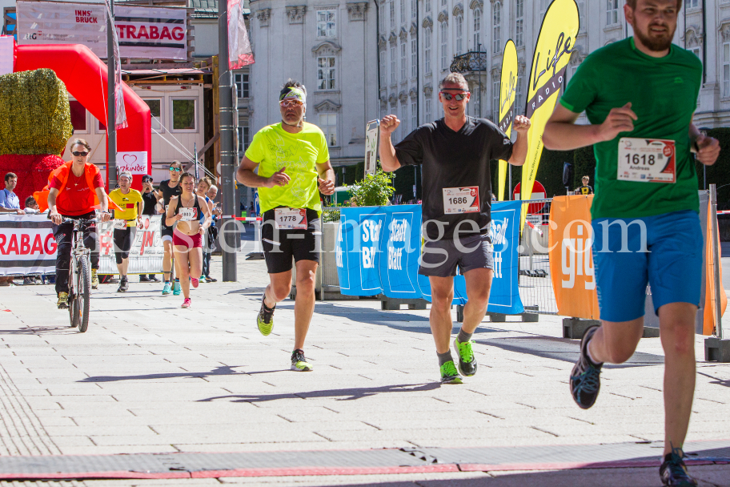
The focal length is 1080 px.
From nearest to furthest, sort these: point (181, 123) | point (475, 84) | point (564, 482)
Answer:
point (564, 482)
point (181, 123)
point (475, 84)

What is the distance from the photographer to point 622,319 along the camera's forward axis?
4.26 meters

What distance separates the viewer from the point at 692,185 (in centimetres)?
425

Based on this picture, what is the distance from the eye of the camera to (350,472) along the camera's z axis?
408cm

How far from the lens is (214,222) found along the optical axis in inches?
947

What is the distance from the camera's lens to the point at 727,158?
3722 centimetres

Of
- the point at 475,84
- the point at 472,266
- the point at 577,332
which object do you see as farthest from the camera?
the point at 475,84

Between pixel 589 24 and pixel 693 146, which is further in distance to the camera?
pixel 589 24

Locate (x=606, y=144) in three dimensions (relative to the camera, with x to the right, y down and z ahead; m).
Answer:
(0.96, -0.39, 4.27)

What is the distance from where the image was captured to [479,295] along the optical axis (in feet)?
21.6

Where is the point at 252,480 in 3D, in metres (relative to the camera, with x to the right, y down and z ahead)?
(-0.41, 0.87, 3.97)

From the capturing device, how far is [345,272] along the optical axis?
13559mm

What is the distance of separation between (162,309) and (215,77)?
98.6 feet

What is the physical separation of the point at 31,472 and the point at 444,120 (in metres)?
3.55

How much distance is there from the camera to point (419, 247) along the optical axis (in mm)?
11318

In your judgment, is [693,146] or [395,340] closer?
[693,146]

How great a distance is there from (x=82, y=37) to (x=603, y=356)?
127 feet

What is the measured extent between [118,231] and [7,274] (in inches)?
74.8

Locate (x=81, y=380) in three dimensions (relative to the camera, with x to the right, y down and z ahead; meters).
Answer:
(-1.74, 0.84, 6.66)

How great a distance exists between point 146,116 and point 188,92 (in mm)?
10062

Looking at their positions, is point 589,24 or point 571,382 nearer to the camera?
point 571,382

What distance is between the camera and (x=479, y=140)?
21.6ft

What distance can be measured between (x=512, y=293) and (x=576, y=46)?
3857 centimetres
